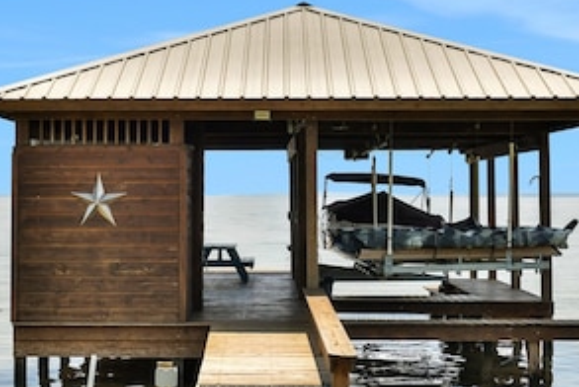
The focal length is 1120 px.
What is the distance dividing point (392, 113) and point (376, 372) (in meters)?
5.76

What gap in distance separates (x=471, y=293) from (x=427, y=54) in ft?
19.5

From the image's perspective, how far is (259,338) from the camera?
15021 millimetres

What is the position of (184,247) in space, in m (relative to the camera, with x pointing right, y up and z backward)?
(-1.47, -0.76, -15.66)

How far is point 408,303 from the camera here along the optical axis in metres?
20.6

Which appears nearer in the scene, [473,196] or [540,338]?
[540,338]

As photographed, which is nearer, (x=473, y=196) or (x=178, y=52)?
(x=178, y=52)

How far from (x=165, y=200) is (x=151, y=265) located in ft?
3.14

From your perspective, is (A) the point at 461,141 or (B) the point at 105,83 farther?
(A) the point at 461,141

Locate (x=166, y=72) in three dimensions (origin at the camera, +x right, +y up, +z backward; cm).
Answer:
(-180, 179, -1640)

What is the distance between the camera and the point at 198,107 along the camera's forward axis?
50.7 ft

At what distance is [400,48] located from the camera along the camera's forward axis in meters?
17.6

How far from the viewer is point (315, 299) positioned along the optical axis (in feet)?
48.4

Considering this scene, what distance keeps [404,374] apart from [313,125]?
590 cm

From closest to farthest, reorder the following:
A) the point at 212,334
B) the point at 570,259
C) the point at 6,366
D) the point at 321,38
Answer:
the point at 212,334
the point at 321,38
the point at 6,366
the point at 570,259

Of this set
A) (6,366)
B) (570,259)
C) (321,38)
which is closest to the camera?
(321,38)

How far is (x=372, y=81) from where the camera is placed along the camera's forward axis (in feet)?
53.3

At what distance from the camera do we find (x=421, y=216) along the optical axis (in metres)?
18.7

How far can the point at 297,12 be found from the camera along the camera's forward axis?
1882 cm

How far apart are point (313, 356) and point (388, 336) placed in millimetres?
2840

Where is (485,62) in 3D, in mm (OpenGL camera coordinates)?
(2976, 2002, -17188)

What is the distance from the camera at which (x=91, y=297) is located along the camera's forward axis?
15791 millimetres

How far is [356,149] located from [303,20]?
503 cm
